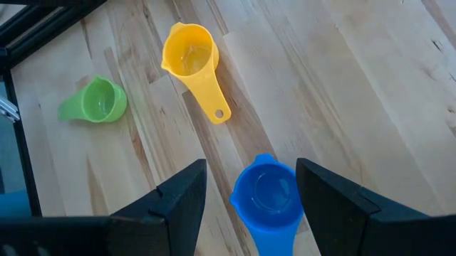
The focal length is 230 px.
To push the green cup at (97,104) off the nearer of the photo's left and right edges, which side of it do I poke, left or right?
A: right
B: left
A
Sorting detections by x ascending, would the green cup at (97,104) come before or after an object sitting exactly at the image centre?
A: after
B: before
B
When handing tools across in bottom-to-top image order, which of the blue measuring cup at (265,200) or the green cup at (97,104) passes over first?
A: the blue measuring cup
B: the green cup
A
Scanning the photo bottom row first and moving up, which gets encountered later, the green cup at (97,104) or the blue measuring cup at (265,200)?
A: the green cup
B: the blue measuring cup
A
